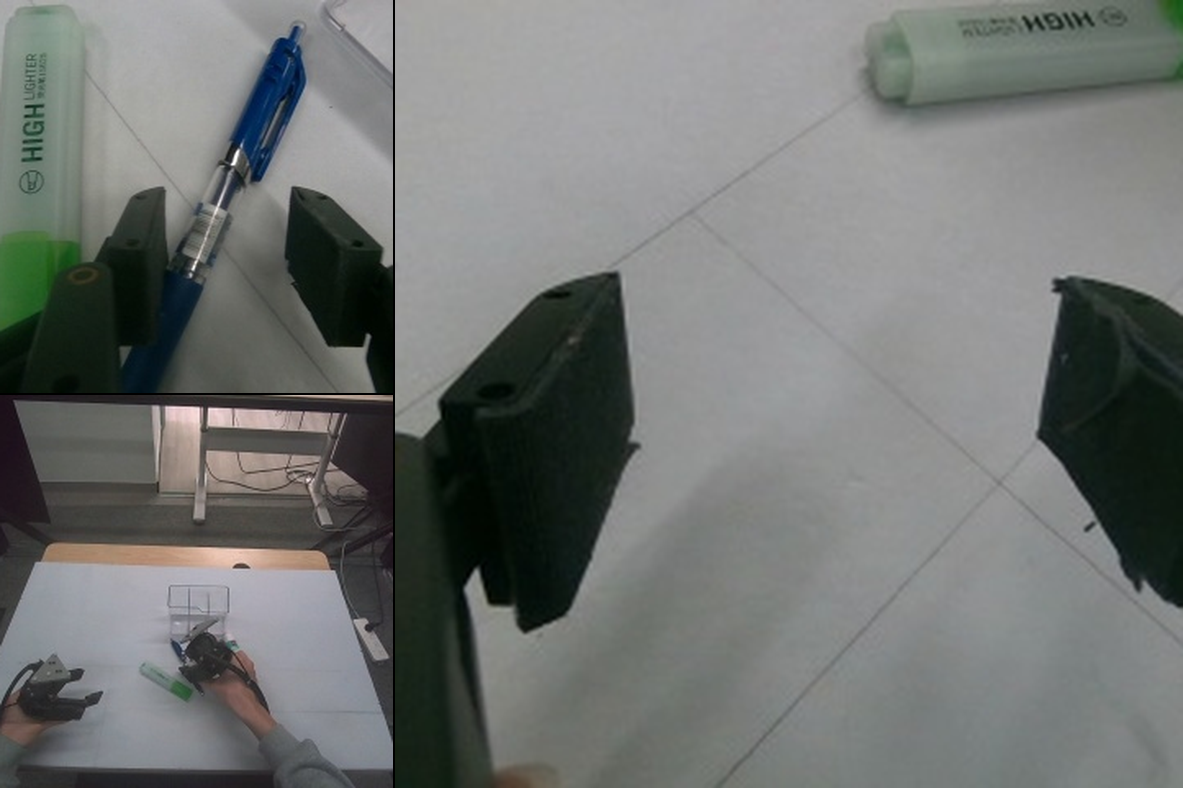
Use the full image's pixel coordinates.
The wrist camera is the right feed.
range to point column 1079, row 395	101 millimetres
distance point column 718, row 241 to the highlighter at column 1096, row 37	111 millimetres
the highlighter at column 1096, row 37 z distance from camera	180 millimetres
